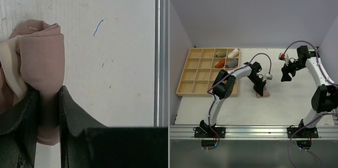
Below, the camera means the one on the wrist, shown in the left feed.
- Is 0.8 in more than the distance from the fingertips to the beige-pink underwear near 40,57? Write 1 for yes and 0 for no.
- 0
